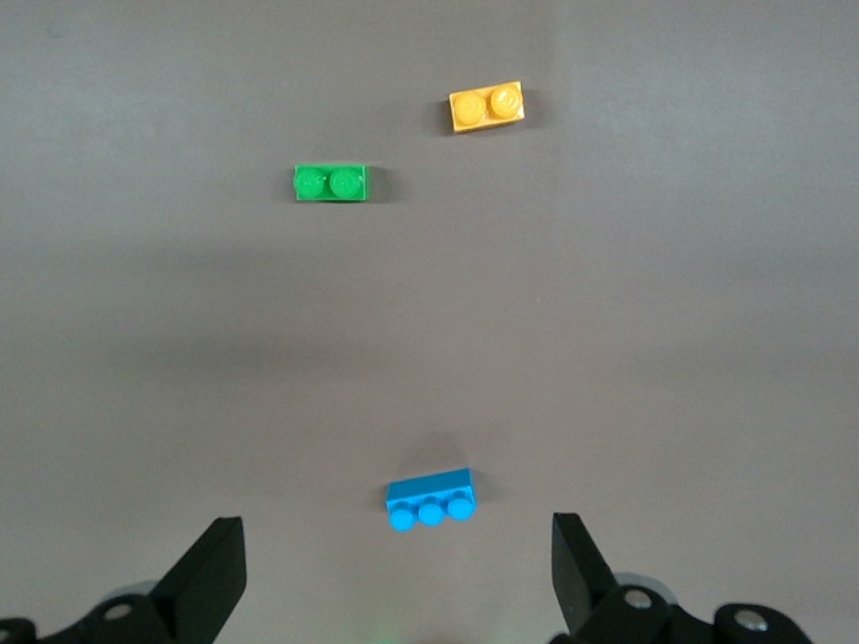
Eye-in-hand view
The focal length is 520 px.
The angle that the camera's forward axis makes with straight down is 16 degrees.
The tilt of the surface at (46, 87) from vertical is 90 degrees.
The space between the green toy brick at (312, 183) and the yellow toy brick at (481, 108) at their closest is 8.6 centimeters.
